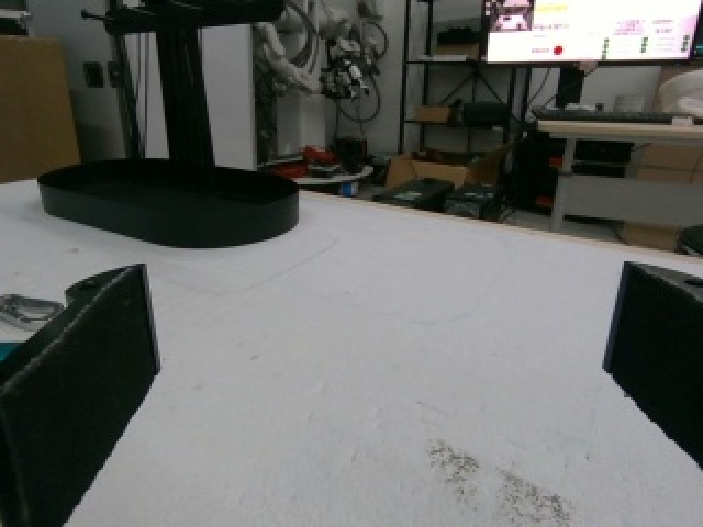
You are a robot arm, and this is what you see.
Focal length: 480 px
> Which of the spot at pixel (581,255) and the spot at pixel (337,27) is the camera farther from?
the spot at pixel (337,27)
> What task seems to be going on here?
No clear task; the gripper is open and empty
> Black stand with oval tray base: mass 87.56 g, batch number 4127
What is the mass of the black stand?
87.56 g
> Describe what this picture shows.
A gripper's two dark fingers are open over a mostly empty white tabletop with a black oval-based stand on it, in a cluttered workshop or lab with shelves, boxes and a lit screen behind.
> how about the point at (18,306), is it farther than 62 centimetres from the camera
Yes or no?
no
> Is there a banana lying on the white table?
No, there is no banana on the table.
